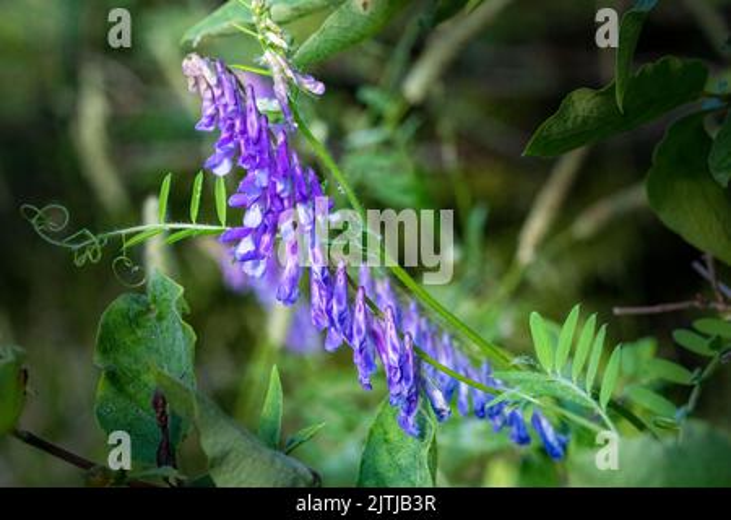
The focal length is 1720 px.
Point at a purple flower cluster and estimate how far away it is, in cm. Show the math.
Pixel: (330, 291)
Opposite edges: (184, 64), (554, 457)
Size in pixels = sqrt((554 - 184)^2 + (457 - 64)^2) = 540 px
Physical size: about 7.8 cm
Distance from the camera = focal length * physical size / size in pixels = 1720 * 7.8 / 540 = 24.8 cm
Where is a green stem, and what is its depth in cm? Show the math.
Pixel: (429, 299)
Opposite edges: (293, 104), (640, 429)
Size in pixels = sqrt((640 - 293)^2 + (429 - 104)^2) = 475 px
Physical size: about 7.2 cm
Distance from the camera = focal length * physical size / size in pixels = 1720 * 7.2 / 475 = 26.1 cm
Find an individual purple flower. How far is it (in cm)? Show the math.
Pixel: (408, 389)
Opposite edges: (408, 333), (410, 434)
Size in pixels = sqrt((410 - 408)^2 + (434 - 333)^2) = 101 px
Physical size: about 1.5 cm
Distance from the camera = focal length * physical size / size in pixels = 1720 * 1.5 / 101 = 25.5 cm
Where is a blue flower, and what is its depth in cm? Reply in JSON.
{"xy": [549, 436], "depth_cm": 28.0}
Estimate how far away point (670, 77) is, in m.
0.265
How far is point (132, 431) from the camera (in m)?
0.261
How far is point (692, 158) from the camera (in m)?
0.283
